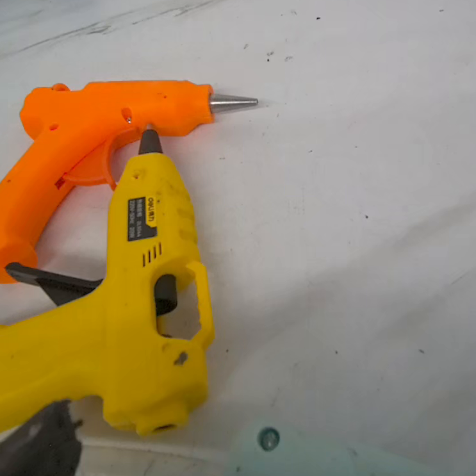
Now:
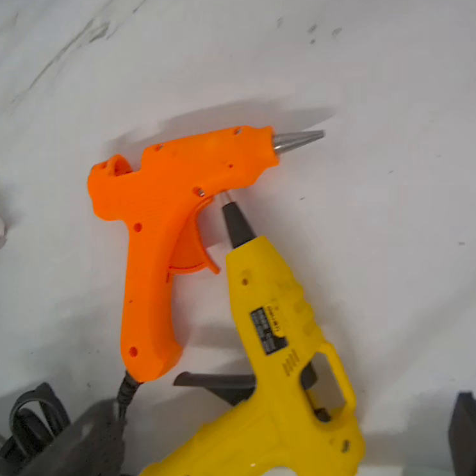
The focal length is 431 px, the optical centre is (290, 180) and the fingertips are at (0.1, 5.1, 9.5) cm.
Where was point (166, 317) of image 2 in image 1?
[37, 213]
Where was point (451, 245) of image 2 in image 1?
[355, 215]
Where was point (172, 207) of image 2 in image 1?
[94, 118]
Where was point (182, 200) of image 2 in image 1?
[107, 115]
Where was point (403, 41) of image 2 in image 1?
[340, 70]
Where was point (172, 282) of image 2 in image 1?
[61, 190]
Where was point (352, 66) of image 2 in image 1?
[294, 78]
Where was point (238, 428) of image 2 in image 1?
[54, 317]
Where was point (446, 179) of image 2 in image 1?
[360, 163]
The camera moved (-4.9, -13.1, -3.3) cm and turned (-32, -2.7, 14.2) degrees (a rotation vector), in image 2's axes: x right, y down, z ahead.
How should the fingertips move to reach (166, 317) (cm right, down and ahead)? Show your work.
Match in image 1: (37, 213)
Lens distortion: small
Without the rotation = (37, 213) rotated by (32, 2.7, -14.2) degrees = (31, 27)
Shift in y = 27 − 317 = -290 px
Pixels from centre = 27 − 180 = -153 px
Depth = (focal length × move down − pixels from centre × move ahead) ÷ shift = (431 × (-13.1) − (-153) × (-3.3)) ÷ (-290) = (-5646.1 − 504.9) ÷ (-290) = -6151 ÷ (-290) = 21.2 cm
Right of the camera ≈ -6.1 cm
Down from the camera ≈ 6.3 cm
From the fingertips = (right, down, depth) − fingertips = (-6.1, 6.3, 21.2) − (0.1, 5.1, 9.5) = (-6.2, 1.2, 11.7) cm
Between the fingers? no
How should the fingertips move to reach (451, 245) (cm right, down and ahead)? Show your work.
Match in image 1: (355, 215)
Lens distortion: small
Without the rotation = (355, 215) rotated by (32, 2.7, -14.2) degrees = (361, -65)
Shift in y = -65 − 245 = -310 px
Pixels from centre = -65 − 180 = -245 px
Depth = (focal length × move down − pixels from centre × move ahead) ÷ shift = (431 × (-13.1) − (-245) × (-3.3)) ÷ (-310) = (-5646.1 − 808.5) ÷ (-310) = -6454.6 ÷ (-310) = 20.8 cm
Right of the camera ≈ 7.8 cm
Down from the camera ≈ 2.9 cm
From the fingertips = (right, down, depth) − fingertips = (7.8, 2.9, 20.8) − (0.1, 5.1, 9.5) = (7.7, -2.2, 11.3) cm
Between the fingers? no
